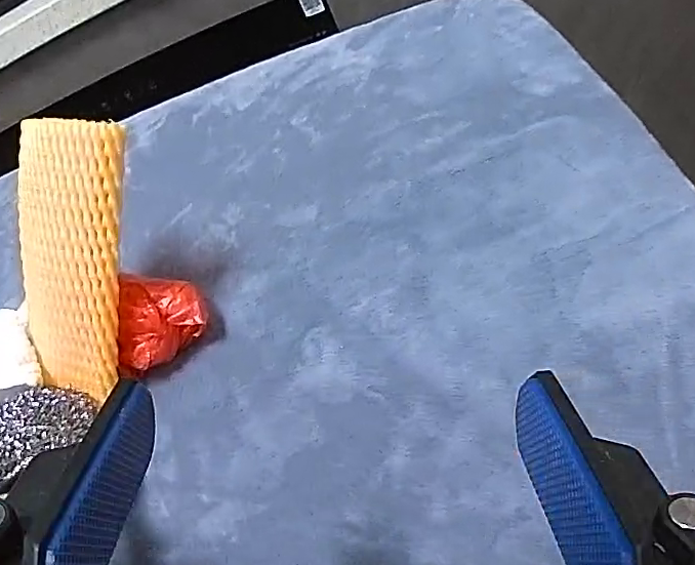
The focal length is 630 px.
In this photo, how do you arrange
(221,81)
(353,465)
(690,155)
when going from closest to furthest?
(353,465)
(221,81)
(690,155)

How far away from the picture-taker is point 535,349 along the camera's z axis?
23.5 cm

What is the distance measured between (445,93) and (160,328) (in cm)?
21.0

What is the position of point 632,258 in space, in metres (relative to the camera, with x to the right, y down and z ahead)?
(0.118, -0.008, 0.245)

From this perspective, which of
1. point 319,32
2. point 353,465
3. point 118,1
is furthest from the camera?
point 319,32

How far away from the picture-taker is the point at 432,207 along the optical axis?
0.991ft

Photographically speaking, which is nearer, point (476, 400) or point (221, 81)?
point (476, 400)

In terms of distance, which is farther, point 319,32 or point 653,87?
point 653,87

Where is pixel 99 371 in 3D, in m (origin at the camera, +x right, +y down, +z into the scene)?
(-0.108, 0.040, 0.262)

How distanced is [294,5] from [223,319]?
0.54 m

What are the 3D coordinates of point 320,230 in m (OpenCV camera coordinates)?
(-0.014, -0.026, 0.318)

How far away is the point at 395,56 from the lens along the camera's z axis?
407 millimetres

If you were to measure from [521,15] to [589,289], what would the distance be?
239mm

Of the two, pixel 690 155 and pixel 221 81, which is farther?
pixel 690 155

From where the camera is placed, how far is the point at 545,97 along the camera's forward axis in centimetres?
32.8

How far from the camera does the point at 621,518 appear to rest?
8.0 cm

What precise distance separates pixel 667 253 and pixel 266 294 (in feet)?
0.60

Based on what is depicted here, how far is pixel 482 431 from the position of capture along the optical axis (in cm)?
22.1

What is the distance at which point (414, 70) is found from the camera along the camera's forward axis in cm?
38.7

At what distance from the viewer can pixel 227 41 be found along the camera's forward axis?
0.72 m

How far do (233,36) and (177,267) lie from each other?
0.48 metres

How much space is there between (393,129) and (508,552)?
0.24 meters

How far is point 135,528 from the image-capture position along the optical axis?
236 millimetres
